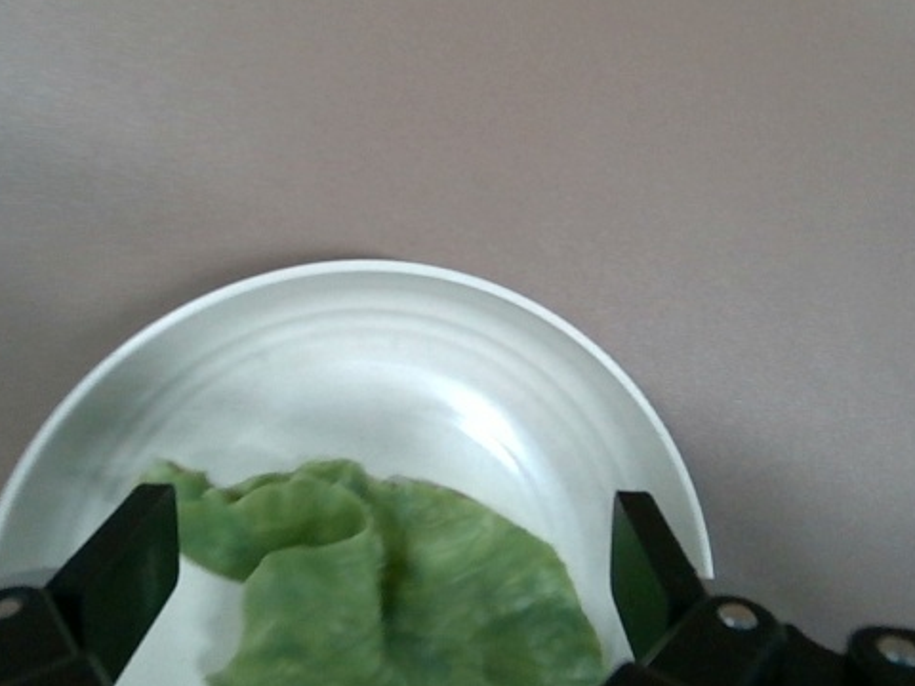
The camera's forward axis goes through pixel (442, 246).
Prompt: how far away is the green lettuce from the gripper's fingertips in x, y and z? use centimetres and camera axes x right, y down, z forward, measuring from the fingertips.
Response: -0.5, 3.1, 3.8

